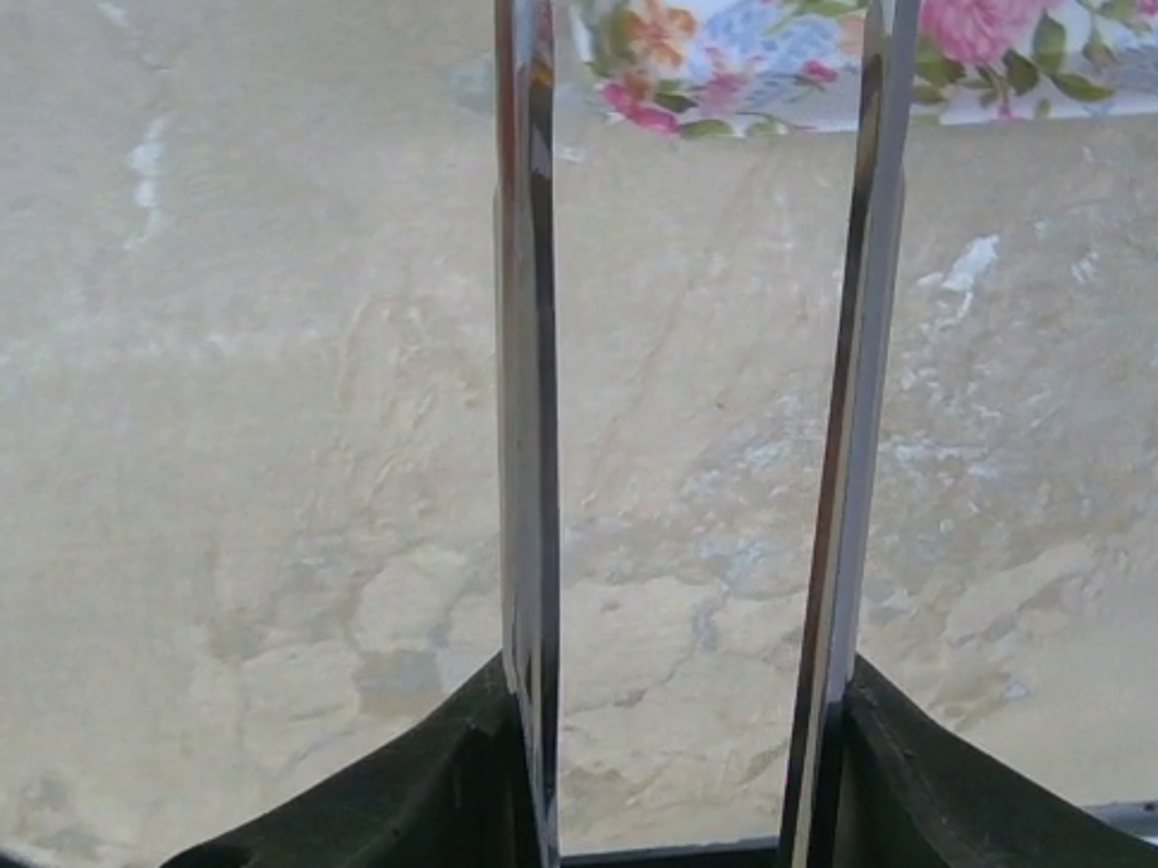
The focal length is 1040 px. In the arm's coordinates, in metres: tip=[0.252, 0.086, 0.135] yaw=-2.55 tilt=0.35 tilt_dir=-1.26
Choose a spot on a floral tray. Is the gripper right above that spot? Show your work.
Floral tray: at (716, 44)
Going straight down, the gripper lands at: (630, 348)
Error right in the image ≈ 0.020 m
Error up in the image ≈ 0.069 m
Image right, in the arm's axes = (cos(yaw), sin(yaw)) = (cos(-2.55), sin(-2.55)) = (-0.830, -0.558)
Image up, in the arm's axes = (-sin(yaw), cos(yaw)) = (0.558, -0.830)
Move = error right · image right + error up · image up = 0.020 · (-0.830, -0.558) + 0.069 · (0.558, -0.830) = (0.022, -0.068) m
New position = tip + move = (0.252, 0.086) + (0.022, -0.068) = (0.274, 0.018) m
Length of the move = √(0.022² + (-0.068)²) = 0.071 m
Lined up (within 0.02 m)? 0.071 ≥ 0.02, so no
